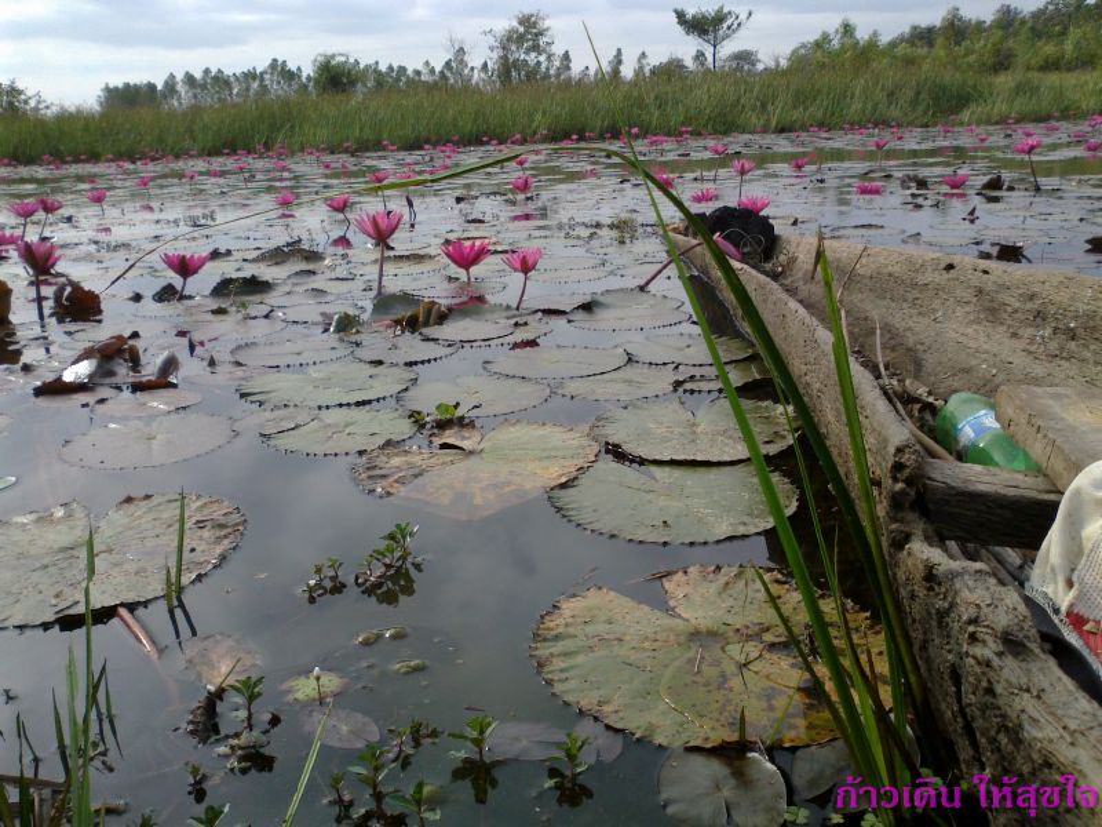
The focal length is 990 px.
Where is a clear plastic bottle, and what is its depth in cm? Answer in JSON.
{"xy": [980, 434], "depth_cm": 148.4}
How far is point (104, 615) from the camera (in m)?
1.379
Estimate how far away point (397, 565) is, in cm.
146.5
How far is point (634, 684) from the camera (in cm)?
121.3
